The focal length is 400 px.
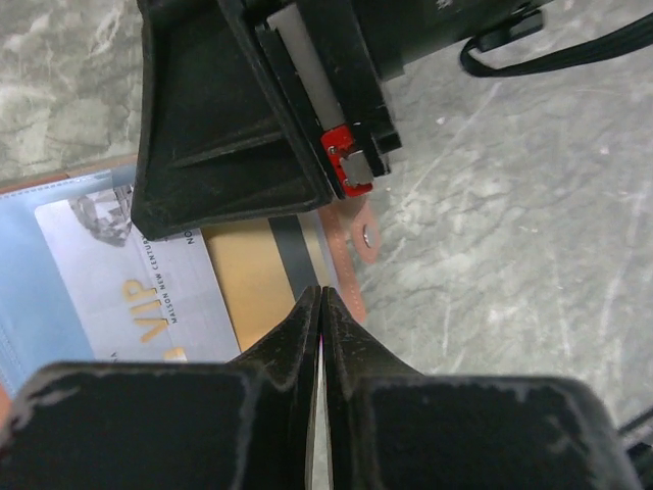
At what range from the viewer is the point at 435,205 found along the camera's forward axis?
0.717 ft

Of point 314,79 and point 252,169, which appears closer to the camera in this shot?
point 314,79

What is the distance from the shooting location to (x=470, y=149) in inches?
8.80

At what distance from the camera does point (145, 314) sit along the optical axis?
0.164m

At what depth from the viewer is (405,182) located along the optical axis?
0.210 metres

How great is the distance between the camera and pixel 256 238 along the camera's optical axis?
17.3cm

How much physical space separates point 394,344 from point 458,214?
81mm

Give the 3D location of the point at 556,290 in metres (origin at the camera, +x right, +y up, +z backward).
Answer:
(0.153, -0.028, -0.262)

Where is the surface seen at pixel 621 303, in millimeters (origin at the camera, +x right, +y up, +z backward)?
(218, -41, -290)

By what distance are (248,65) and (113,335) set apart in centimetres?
11.9

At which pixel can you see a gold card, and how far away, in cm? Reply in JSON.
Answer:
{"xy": [250, 281], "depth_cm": 17.5}

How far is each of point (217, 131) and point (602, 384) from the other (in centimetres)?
32.3

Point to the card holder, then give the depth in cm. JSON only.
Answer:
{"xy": [30, 287], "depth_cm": 14.6}

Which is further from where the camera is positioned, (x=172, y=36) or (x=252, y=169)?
(x=252, y=169)

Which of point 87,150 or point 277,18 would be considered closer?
point 277,18

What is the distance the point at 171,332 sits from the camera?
0.169 m

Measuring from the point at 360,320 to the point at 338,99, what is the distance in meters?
0.138

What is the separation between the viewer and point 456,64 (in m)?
0.214

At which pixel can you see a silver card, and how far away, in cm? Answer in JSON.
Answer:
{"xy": [133, 276], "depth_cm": 15.9}

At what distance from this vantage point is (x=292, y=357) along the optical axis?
0.085 meters
